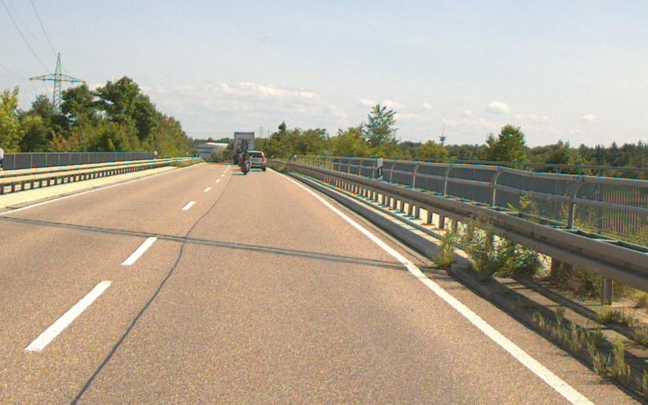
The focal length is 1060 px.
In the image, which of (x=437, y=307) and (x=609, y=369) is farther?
(x=437, y=307)

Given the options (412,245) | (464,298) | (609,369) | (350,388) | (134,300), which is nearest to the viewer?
(350,388)

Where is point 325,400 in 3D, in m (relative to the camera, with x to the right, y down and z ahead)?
(0.01, 1.21, 6.88)

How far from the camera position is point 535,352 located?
857 centimetres

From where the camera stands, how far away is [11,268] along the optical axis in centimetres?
1369

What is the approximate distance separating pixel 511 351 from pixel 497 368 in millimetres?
789

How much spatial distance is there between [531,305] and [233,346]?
3.32 metres

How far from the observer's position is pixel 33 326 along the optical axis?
9.42 metres

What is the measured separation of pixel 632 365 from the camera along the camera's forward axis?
778 centimetres

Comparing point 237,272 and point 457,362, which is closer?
point 457,362

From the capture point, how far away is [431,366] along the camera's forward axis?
26.6 feet

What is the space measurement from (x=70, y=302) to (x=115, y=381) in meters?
3.74

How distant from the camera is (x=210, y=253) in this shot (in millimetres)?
16076

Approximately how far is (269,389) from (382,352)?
64.4 inches

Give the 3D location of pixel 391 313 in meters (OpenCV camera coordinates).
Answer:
(0.66, 1.05, 10.57)

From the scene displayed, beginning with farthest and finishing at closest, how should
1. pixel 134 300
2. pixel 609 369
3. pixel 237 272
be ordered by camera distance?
pixel 237 272 → pixel 134 300 → pixel 609 369

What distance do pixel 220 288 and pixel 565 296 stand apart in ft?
12.6

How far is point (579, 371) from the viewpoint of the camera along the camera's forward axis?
789 centimetres

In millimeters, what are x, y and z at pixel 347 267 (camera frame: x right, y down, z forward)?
(321, 838, 14484)

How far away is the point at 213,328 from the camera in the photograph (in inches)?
374

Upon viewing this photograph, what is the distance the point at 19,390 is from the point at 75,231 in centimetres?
1265

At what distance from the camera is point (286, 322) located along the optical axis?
32.3ft
